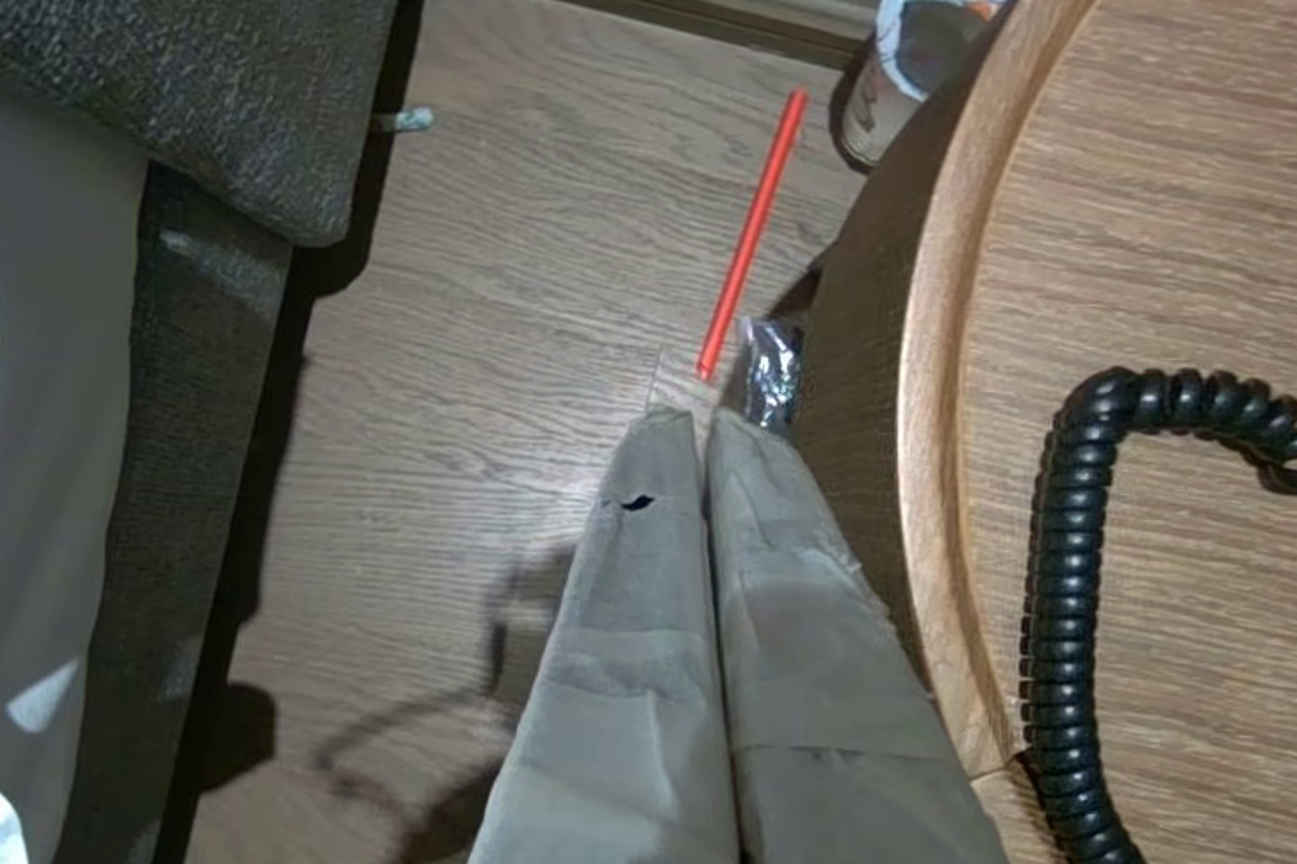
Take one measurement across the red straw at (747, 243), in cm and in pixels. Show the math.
True size ~ 24.1 cm
Endpoints: (701, 378), (801, 90)
Apparent size = sqrt((801 - 701)**2 + (378 - 90)**2) = 305 px
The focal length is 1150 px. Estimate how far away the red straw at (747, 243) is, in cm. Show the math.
Depth = focal length * true size / apparent size = 1150 * 24.1 / 305 = 90.9 cm
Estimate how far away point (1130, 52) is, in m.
0.288
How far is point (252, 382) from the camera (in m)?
0.750
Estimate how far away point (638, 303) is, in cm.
90.4
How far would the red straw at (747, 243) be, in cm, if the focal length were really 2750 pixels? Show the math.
Depth = focal length * true size / apparent size = 2750 * 24.1 / 305 = 217.3 cm
